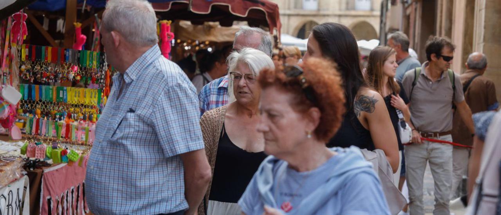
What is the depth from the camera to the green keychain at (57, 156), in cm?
547.7
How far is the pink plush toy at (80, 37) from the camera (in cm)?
680.5
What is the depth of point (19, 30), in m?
5.22
